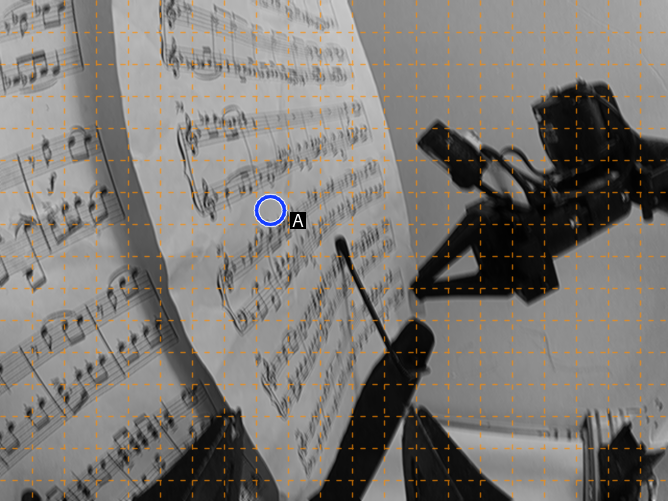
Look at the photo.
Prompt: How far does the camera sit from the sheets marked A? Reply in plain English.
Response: I'd say 14.8 centimeters.

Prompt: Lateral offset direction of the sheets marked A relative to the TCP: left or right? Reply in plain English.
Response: Going by the photo, left.

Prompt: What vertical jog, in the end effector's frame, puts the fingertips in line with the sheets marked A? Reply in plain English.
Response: That's 3.8 centimeters up, gripper frame.

